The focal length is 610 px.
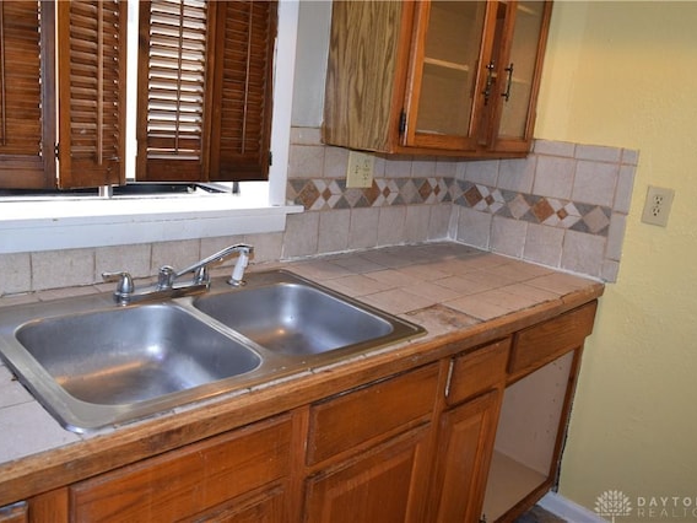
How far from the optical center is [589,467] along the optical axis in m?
2.13

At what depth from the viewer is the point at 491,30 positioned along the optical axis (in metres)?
1.78

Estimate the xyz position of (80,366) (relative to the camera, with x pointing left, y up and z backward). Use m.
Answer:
(0.58, -0.23, -1.31)

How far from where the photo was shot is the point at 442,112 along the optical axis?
5.84 feet

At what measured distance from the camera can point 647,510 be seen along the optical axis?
1.99m

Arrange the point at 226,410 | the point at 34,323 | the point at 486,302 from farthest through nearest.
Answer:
the point at 486,302 > the point at 34,323 > the point at 226,410

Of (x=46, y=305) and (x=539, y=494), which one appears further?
(x=539, y=494)

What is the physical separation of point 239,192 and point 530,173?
1.03 meters

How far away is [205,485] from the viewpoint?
1.01 metres

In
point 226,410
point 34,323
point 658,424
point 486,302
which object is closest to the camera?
point 226,410

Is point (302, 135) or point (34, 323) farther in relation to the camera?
point (302, 135)

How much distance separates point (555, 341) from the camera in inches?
72.4

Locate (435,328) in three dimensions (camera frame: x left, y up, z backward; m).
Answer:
(-0.20, -0.16, -1.43)

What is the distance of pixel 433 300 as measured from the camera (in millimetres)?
1630

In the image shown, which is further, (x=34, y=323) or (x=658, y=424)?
(x=658, y=424)

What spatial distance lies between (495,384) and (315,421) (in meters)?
0.67

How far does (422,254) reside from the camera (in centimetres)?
214

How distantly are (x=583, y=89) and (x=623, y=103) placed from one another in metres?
0.14

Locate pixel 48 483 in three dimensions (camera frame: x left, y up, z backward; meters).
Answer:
(0.40, -0.30, -0.80)

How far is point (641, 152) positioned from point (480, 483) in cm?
112

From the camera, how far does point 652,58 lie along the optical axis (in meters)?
1.87

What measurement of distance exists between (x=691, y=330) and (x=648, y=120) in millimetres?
654

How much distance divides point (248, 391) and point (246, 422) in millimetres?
53
